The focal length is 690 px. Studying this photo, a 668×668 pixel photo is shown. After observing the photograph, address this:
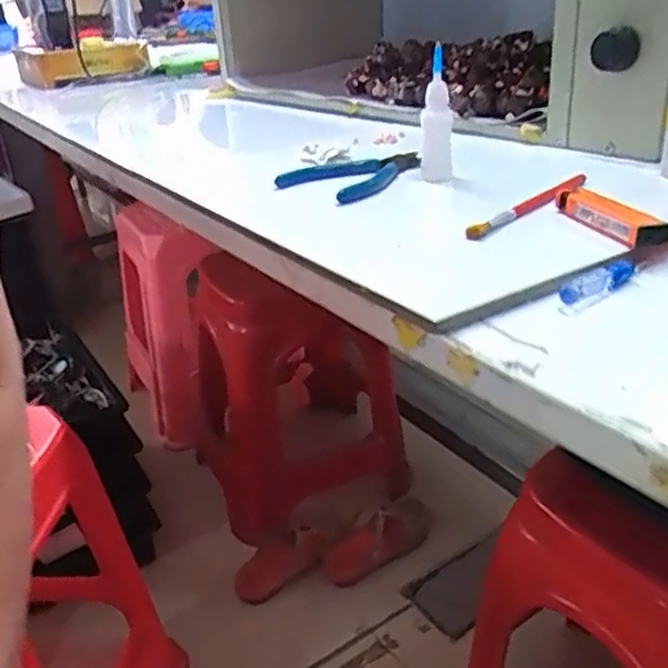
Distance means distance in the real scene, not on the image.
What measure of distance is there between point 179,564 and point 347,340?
495mm

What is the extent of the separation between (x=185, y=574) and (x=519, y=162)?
0.924m

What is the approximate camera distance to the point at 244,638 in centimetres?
111.0

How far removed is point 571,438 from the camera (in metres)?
0.254

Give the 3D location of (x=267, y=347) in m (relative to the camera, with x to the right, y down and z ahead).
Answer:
(-0.135, 0.028, 1.411)

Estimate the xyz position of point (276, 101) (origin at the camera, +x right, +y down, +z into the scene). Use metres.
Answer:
(-0.077, -0.308, 0.918)

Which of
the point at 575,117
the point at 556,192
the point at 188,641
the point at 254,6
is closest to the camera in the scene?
the point at 556,192

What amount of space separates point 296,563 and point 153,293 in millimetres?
630

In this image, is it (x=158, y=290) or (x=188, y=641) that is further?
(x=158, y=290)

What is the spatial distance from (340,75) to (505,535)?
710mm

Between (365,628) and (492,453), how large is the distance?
14.60 inches

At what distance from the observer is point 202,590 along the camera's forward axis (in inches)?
46.90

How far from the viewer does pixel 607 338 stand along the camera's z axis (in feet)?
1.264

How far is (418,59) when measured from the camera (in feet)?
2.871

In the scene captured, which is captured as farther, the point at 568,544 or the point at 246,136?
the point at 246,136

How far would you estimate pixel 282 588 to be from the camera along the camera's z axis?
117.0 centimetres

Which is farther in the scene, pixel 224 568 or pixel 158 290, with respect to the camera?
pixel 158 290

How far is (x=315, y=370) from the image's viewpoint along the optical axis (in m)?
1.602

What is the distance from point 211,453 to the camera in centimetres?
135.2

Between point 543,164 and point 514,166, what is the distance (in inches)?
1.60

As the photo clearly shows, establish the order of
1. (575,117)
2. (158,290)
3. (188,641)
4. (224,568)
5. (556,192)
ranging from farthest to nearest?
(158,290)
(224,568)
(188,641)
(575,117)
(556,192)

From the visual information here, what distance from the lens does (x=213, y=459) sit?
1326 mm

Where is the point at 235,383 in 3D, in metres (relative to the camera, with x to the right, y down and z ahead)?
(-0.175, 0.089, 1.234)
